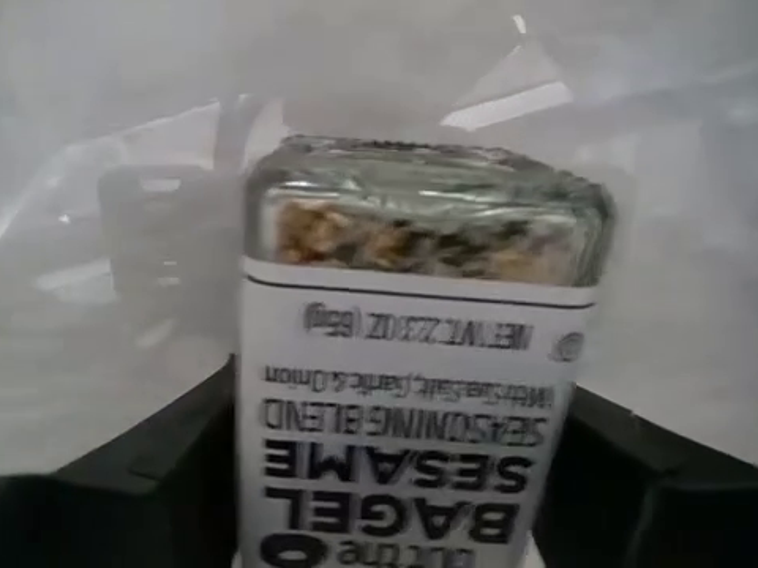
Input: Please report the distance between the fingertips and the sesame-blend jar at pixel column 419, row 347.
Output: 0.044 m
